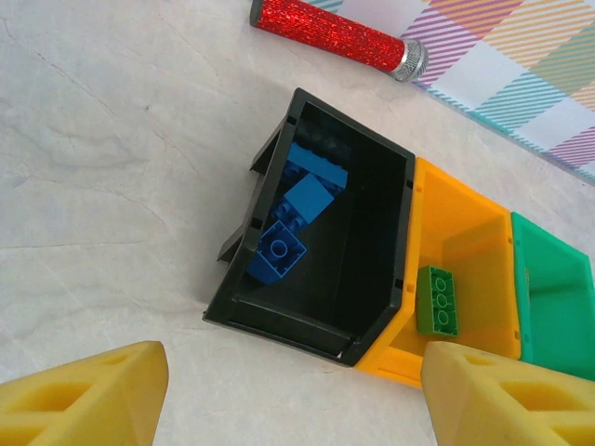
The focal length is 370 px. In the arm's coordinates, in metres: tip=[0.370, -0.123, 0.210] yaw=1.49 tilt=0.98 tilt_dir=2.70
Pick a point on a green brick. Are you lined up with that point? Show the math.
Green brick: at (436, 299)
Going straight down, the gripper lands at: (165, 382)
Gap right in the picture ≈ 0.232 m
Gap up in the picture ≈ 0.072 m
Picture right, in the arm's axes = (cos(yaw), sin(yaw)) = (cos(1.49), sin(1.49)) = (0.081, 0.997)
Picture up, in the arm's axes = (-sin(yaw), cos(yaw)) = (-0.997, 0.081)
Move = gap right × picture right + gap up × picture up = 0.232 × (0.081, 0.997) + 0.072 × (-0.997, 0.081) = (-0.053, 0.237) m
Goal = tip + move = (0.370, -0.123) + (-0.053, 0.237) = (0.317, 0.114) m
Length of the move = √((-0.053)² + 0.237²) = 0.243 m
Lined up (within 0.02 m)? 0.243 ≥ 0.02, so no
